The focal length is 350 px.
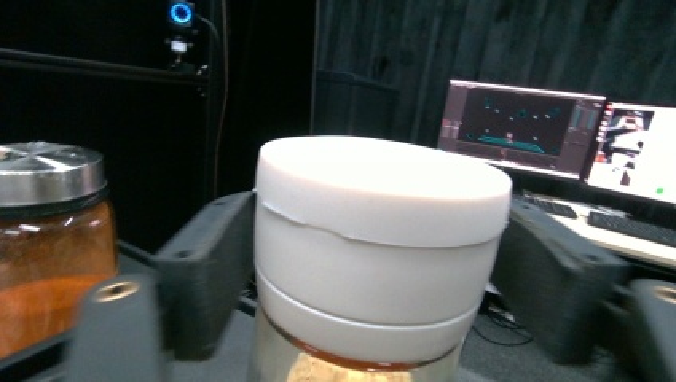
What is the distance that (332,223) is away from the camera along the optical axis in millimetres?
65

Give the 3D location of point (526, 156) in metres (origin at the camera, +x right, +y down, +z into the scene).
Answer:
(0.947, -0.170, 1.726)

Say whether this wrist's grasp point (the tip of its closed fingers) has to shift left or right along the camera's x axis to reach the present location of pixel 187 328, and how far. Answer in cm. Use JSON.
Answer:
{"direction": "left", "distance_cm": 4.1}

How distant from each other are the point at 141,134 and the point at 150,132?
3.2cm

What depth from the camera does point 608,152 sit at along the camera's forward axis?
1.56 m

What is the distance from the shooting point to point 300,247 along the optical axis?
0.231 feet

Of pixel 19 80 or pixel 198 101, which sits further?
pixel 198 101

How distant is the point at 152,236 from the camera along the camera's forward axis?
3.957 ft

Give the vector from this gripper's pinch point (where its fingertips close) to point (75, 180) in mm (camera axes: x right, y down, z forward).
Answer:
(-113, -11, 25)

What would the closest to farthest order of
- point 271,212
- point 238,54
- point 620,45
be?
point 271,212
point 238,54
point 620,45

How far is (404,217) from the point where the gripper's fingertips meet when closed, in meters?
0.05

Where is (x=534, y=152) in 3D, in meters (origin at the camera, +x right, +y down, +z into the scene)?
(0.977, -0.192, 1.707)

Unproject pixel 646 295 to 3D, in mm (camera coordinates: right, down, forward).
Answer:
(59, 20, 65)

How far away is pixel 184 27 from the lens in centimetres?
107.5

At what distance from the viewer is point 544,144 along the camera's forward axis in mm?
1685

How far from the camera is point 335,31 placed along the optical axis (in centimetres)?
233.1

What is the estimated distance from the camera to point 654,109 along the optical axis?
56.72 inches

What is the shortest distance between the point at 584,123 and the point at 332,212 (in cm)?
194.5

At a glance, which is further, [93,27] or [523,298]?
[93,27]

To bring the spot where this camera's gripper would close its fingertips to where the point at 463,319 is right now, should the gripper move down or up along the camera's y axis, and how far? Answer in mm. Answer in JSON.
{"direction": "down", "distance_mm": 22}

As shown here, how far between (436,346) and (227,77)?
1225mm

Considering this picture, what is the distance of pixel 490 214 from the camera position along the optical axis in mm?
70

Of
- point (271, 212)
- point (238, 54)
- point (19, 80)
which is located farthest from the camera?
point (238, 54)

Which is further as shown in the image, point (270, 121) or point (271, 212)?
point (270, 121)

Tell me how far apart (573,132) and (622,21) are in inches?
22.79

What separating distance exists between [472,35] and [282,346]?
2.24m
